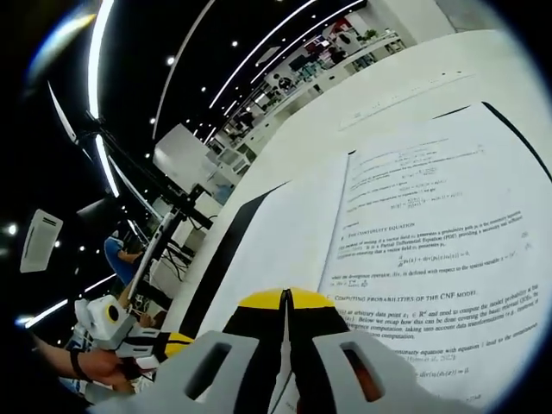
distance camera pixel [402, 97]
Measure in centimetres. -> 20.7 centimetres
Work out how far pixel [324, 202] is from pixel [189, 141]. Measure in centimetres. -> 496.2 centimetres
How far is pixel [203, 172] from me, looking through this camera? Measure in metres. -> 4.081 metres
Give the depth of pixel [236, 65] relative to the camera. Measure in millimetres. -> 3711 millimetres
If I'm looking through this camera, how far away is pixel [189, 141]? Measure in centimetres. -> 407.8 centimetres
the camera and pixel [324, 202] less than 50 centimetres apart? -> Yes
